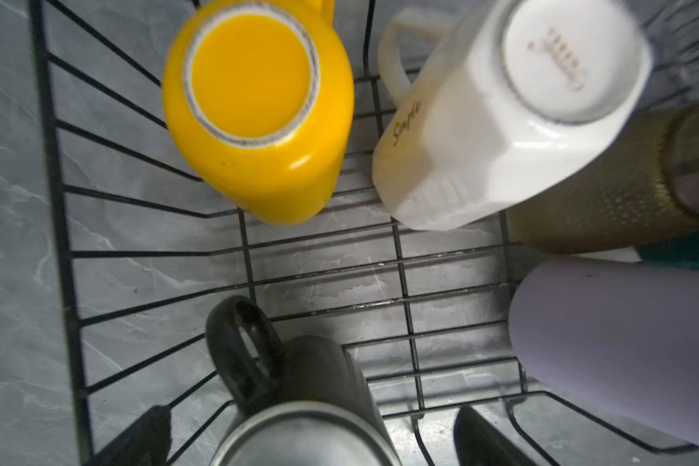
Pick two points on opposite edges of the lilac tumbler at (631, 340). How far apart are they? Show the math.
Real span ≈ 7.1 cm
Edges: (623, 414), (641, 264)
Apparent span = √((641 - 623)² + (414 - 264)²) = 151 px
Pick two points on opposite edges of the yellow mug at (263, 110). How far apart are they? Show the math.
Real span ≈ 7.4 cm
Edges: (165, 110), (352, 110)
Apparent span = 352 - 165 = 187 px
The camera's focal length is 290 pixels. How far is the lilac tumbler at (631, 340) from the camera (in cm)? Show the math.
Depth = focal length × real span / apparent span = 290 × 7.1 / 151 = 13.6 cm
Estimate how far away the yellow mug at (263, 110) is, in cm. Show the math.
Depth = focal length × real span / apparent span = 290 × 7.4 / 187 = 11.5 cm
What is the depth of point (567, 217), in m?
0.165
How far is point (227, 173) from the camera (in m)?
0.114
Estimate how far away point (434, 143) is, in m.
0.120
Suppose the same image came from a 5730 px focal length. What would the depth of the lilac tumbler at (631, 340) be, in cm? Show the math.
Depth = focal length × real span / apparent span = 5730 × 7.1 / 151 = 269.4 cm
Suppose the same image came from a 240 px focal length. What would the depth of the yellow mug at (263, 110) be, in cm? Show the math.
Depth = focal length × real span / apparent span = 240 × 7.4 / 187 = 9.5 cm
